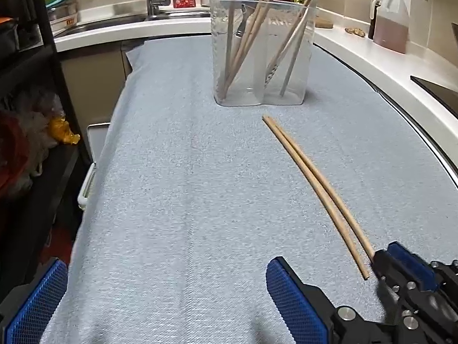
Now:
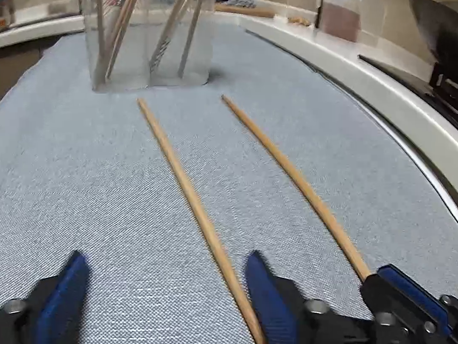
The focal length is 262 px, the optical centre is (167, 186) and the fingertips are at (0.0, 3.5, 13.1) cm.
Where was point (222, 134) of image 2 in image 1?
[328, 149]
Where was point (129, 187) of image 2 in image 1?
[283, 185]
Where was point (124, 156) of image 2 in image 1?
[271, 162]
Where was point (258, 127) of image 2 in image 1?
[348, 144]
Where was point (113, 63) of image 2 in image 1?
[231, 82]
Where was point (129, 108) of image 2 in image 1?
[256, 122]
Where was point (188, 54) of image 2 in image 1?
[289, 78]
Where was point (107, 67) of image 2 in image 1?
[228, 86]
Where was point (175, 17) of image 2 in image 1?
[283, 49]
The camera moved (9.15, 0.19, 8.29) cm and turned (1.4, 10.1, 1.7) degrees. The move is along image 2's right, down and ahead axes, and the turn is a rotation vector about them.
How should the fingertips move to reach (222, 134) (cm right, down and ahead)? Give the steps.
In image 1: (328, 149)
Lens distortion: too large to triangulate
Estimated depth ≈ 21.2 cm
Right of the camera ≈ 4.6 cm
Down from the camera ≈ -4.4 cm
Offset = (right, down, depth) − fingertips = (4.6, -4.4, 21.2) − (0.0, 3.5, 13.1) = (4.6, -7.9, 8.1) cm
Is that point where the fingertips would close? no
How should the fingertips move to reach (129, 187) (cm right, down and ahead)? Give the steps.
In image 1: (283, 185)
Lens distortion: too large to triangulate
Estimated depth ≈ 16.4 cm
Right of the camera = (x − centre x) × depth ÷ focal length = (129 − 167) × 16.4 ÷ 262 = -2.4 cm
Down from the camera = (y − centre y) × depth ÷ focal length = (187 − 186) × 16.4 ÷ 262 = 0.1 cm
Offset = (right, down, depth) − fingertips = (-2.4, 0.1, 16.4) − (0.0, 3.5, 13.1) = (-2.4, -3.4, 3.3) cm
Is that point where the fingertips would close? no
